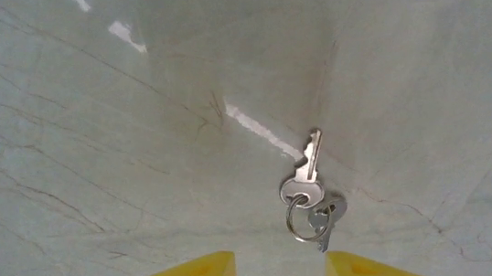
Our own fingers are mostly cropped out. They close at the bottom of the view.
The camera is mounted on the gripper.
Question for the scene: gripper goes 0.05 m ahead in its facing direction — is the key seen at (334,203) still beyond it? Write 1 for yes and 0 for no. 0
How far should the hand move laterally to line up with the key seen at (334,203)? 0.018 m to the right.
